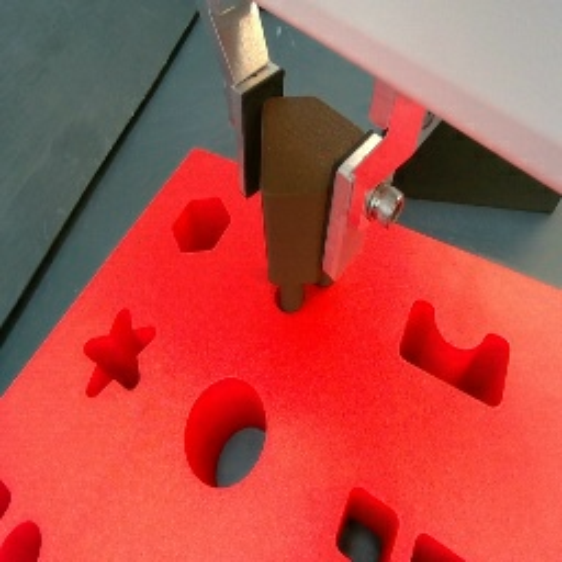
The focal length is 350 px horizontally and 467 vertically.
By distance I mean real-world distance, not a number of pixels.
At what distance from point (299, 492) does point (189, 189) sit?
0.151 metres

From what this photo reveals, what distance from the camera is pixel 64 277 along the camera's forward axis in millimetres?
266

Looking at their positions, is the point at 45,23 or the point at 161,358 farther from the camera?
the point at 45,23

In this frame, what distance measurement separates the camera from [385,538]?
5.32 inches

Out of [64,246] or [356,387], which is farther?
[64,246]

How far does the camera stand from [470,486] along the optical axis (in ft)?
0.410

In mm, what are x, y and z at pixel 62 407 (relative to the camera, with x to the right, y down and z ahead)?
(-99, 44, 160)

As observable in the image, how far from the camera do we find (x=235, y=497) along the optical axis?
0.132 meters

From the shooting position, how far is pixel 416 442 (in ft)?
0.440

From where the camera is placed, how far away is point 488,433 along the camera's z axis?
132mm

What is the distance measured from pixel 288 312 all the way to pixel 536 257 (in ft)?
0.567

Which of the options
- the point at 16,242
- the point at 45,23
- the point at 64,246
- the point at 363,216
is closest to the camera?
the point at 363,216

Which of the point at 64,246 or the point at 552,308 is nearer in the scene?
the point at 552,308

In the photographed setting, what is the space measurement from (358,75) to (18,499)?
353 millimetres

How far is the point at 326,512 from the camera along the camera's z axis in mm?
126

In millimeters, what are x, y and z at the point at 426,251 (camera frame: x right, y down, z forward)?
(77, -12, 174)

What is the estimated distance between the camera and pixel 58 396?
0.163 metres

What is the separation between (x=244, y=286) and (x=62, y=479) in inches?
4.03

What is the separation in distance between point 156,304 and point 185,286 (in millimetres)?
16

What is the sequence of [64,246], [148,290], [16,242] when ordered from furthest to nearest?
1. [64,246]
2. [16,242]
3. [148,290]

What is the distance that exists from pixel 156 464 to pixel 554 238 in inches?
10.27

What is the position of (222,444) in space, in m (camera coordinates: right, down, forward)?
(-0.027, 0.062, 0.177)

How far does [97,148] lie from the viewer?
319 mm
